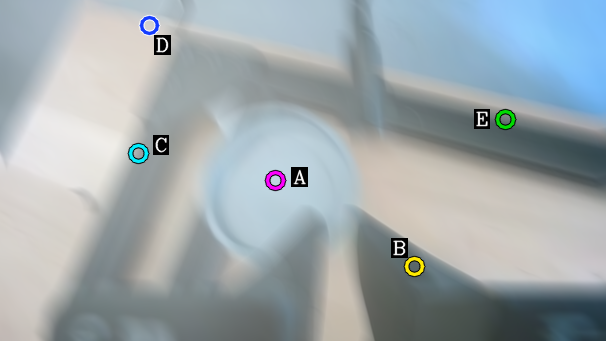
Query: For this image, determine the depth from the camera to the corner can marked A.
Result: Roughly 13.2 cm
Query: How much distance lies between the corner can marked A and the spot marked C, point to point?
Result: Roughly 10.5 cm
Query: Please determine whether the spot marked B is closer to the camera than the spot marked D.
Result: Yes
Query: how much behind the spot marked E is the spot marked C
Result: Roughly 3.4 cm
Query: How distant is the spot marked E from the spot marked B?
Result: Roughly 12.3 cm
